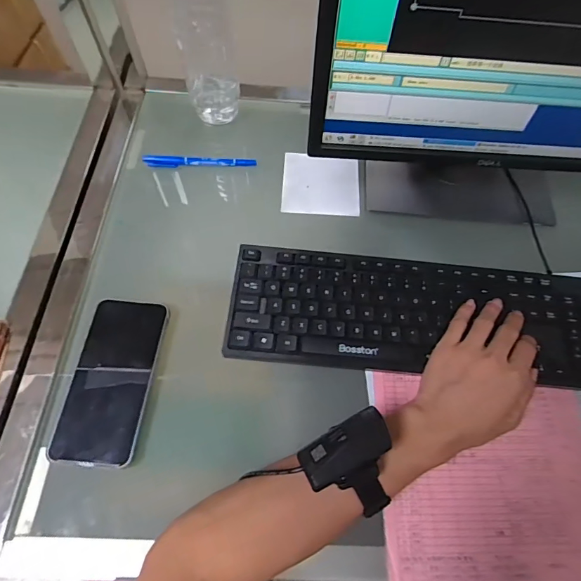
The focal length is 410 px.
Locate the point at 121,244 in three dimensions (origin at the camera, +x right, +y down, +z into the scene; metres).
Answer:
(-0.201, -0.056, 0.504)

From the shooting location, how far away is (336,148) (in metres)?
0.436

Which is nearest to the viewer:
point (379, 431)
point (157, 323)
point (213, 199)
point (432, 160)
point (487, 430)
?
point (379, 431)

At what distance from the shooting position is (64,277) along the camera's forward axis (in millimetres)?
465

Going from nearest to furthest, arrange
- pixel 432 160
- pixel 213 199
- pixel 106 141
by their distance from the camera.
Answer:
pixel 432 160 → pixel 106 141 → pixel 213 199

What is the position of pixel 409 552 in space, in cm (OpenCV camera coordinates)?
(10.3, 22.6, 36.1)

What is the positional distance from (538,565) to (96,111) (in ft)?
2.337

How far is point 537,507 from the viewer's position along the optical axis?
374 millimetres

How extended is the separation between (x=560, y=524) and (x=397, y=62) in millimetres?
439

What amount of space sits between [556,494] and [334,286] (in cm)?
28.6

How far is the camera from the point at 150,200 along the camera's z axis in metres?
0.736

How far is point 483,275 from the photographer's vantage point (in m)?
0.447

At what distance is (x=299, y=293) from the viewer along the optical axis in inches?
17.14

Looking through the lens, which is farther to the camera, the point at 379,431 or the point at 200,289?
the point at 200,289

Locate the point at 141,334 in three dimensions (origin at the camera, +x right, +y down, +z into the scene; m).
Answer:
(-0.152, 0.044, 0.433)

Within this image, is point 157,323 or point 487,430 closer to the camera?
point 487,430

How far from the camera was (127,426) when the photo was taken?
398 mm

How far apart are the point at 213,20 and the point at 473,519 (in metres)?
1.680

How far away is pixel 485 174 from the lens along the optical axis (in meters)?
0.510

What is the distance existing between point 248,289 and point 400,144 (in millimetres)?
223

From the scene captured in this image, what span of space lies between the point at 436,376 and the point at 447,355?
0.024 m

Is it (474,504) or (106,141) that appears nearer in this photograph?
(474,504)

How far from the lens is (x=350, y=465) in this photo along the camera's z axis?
0.318 metres
